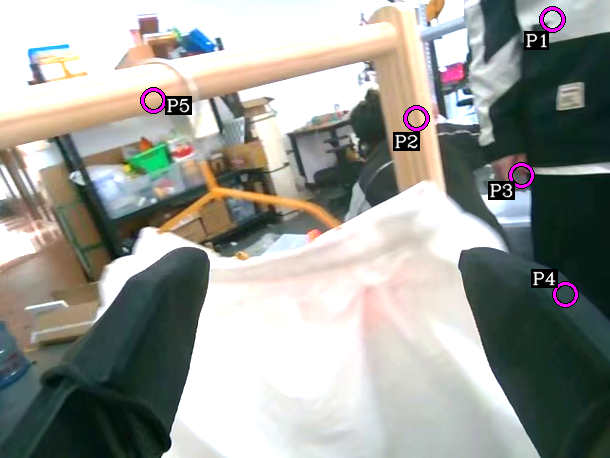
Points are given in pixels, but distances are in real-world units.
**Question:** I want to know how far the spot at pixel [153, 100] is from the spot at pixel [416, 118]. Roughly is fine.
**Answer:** roughly 0.22 m

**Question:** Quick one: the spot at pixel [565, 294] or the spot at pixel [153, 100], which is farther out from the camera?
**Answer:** the spot at pixel [153, 100]

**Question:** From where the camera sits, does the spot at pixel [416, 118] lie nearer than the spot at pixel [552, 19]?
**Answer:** yes

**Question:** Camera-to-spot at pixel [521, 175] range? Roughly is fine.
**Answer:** roughly 0.85 m

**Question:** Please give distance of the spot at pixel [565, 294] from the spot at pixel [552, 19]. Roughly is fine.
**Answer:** roughly 0.83 m

